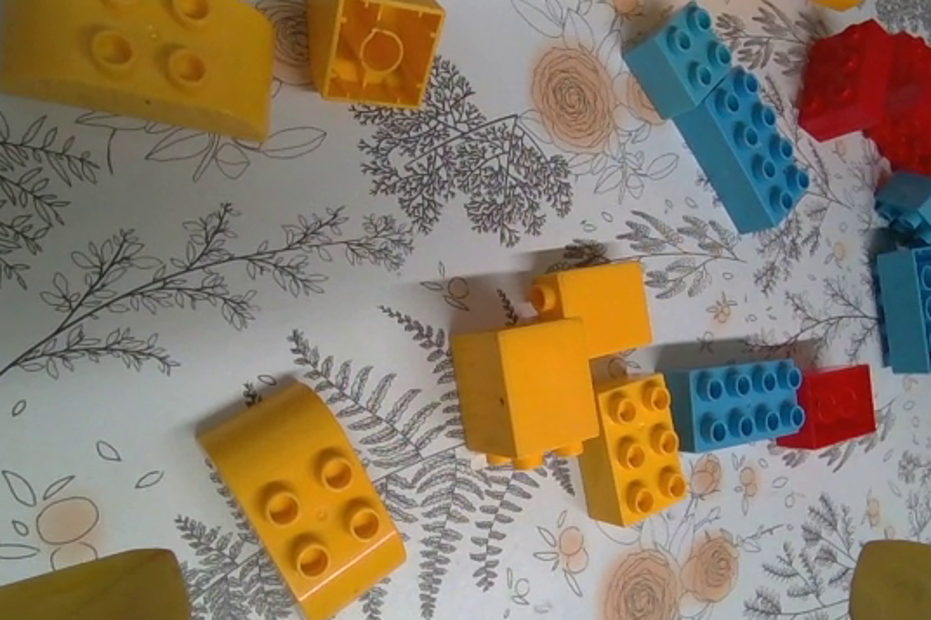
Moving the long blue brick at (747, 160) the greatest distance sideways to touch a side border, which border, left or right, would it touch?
left

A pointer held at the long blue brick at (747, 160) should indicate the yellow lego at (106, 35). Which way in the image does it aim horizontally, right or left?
left

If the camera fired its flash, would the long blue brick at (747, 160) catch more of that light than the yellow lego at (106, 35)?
no

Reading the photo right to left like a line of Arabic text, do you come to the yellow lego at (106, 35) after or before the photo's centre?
after

